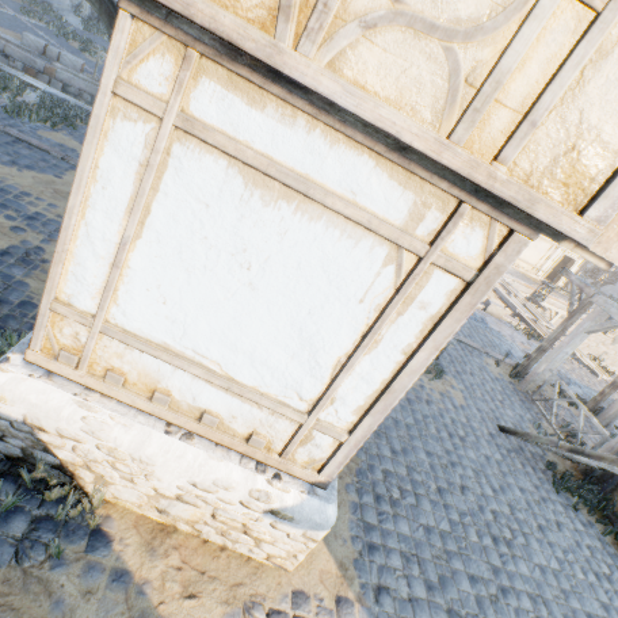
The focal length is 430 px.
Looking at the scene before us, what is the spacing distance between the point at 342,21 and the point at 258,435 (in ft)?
10.6

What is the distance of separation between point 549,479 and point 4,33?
2207 centimetres

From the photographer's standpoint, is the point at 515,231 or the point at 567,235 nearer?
the point at 567,235

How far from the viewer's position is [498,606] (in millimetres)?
5563

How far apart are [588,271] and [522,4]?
5141 cm

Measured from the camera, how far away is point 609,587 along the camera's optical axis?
23.0ft

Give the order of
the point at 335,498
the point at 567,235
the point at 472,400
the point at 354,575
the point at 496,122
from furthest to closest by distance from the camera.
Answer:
1. the point at 472,400
2. the point at 354,575
3. the point at 335,498
4. the point at 567,235
5. the point at 496,122

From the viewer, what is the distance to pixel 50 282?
10.8ft

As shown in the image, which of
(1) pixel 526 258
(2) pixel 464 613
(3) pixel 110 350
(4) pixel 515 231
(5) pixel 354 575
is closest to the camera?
(4) pixel 515 231

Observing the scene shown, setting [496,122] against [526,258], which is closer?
[496,122]

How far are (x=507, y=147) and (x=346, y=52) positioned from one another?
107 cm

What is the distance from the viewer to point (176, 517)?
418 cm

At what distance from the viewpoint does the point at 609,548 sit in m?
7.88

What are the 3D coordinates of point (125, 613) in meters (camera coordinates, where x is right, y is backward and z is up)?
(-1.49, -3.49, -2.46)

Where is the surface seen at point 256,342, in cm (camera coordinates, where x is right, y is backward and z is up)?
(-44, -353, -27)

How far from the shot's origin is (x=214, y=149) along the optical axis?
283cm

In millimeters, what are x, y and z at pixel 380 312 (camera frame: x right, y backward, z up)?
(534, -3361, -22)

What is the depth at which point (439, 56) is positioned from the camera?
2381 mm

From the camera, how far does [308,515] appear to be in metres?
4.09

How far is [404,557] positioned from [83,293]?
4767 millimetres

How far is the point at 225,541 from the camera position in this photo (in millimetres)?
4314

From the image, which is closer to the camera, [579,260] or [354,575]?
[354,575]

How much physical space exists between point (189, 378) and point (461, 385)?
8017 mm
